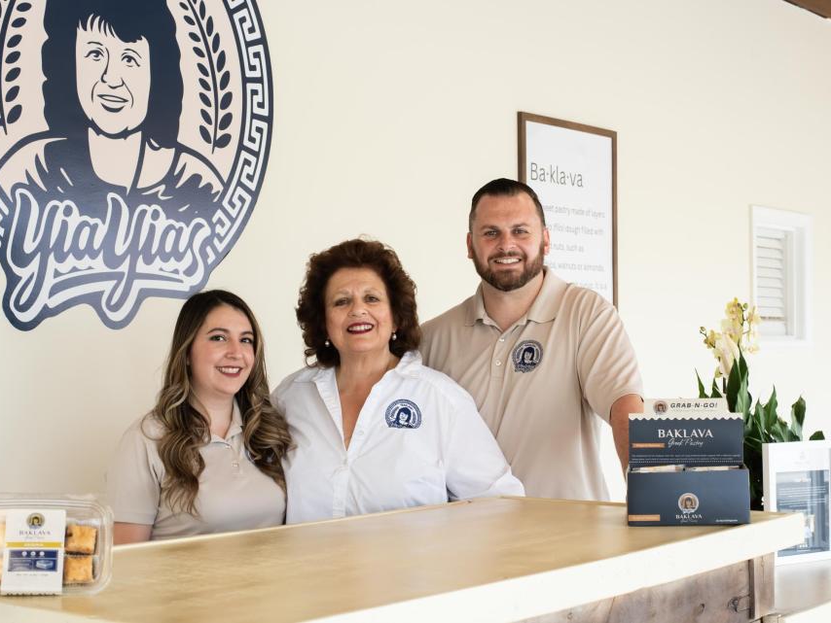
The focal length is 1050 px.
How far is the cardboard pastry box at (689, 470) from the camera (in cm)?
201.6
